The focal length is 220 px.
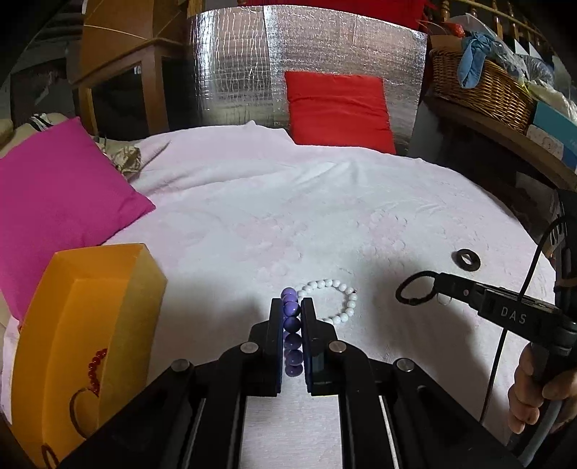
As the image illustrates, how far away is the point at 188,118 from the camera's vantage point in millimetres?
780

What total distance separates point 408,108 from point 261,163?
32.24 inches

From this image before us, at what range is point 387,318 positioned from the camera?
0.212 meters

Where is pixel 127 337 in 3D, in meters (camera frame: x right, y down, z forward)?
(-0.139, 0.078, 0.142)

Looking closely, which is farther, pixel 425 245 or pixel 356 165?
pixel 356 165

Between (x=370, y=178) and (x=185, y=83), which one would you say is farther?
(x=185, y=83)

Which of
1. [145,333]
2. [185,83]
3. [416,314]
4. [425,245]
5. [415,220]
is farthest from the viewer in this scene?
[185,83]

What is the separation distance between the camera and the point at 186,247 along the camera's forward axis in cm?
29.1

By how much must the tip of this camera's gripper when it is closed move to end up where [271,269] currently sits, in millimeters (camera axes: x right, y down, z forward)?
(-19, -9, 134)

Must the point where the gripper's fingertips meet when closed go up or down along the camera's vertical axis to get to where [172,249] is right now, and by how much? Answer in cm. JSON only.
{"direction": "up", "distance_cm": 3.2}

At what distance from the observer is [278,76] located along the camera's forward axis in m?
0.708

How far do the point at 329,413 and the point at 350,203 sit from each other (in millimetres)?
322

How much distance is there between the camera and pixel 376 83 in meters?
0.685

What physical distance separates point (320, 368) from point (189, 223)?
332 mm

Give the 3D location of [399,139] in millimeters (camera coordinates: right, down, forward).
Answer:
(545, -529, 889)

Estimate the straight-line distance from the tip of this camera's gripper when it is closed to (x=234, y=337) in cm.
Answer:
9.9

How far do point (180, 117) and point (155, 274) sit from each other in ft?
2.715

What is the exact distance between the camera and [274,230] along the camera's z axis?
31.6cm

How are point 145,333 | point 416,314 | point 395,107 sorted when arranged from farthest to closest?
point 395,107 → point 416,314 → point 145,333

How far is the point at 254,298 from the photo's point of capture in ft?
0.764

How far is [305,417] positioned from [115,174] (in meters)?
0.510

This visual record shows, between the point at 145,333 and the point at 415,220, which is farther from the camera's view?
the point at 415,220

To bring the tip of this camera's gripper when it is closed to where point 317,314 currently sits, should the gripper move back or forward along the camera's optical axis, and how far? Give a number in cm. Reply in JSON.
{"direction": "forward", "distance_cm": 9.1}

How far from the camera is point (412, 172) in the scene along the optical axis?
0.515 metres

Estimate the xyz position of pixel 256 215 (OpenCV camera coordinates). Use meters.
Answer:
(-0.049, -0.052, 0.347)

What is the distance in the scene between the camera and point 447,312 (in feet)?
0.680

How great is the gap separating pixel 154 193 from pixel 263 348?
506 mm
